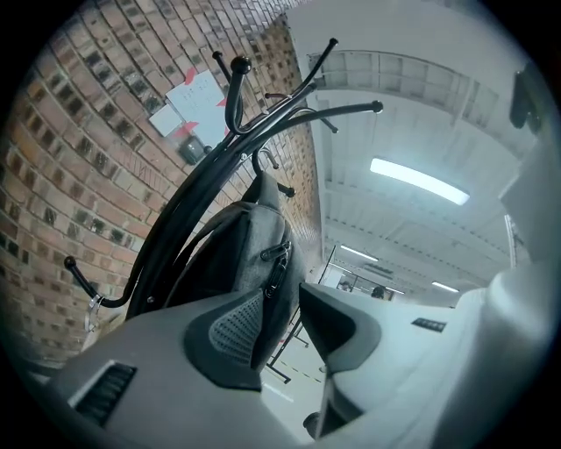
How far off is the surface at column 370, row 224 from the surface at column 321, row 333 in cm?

Approx. 324 centimeters

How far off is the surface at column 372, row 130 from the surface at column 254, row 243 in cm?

Approx. 180 centimeters

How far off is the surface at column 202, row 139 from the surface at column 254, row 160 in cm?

Approx. 42 centimeters

